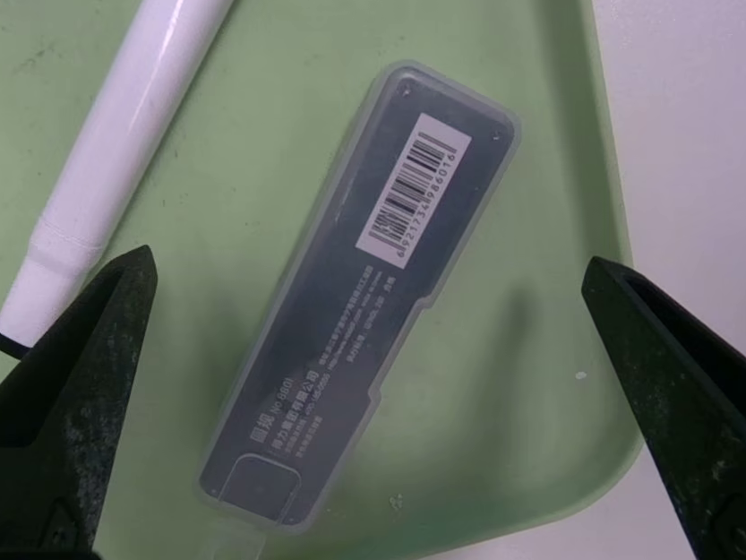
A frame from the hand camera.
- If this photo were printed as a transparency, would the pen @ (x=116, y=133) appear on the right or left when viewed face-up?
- Left
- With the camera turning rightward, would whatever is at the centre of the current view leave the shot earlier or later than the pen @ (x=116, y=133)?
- Later
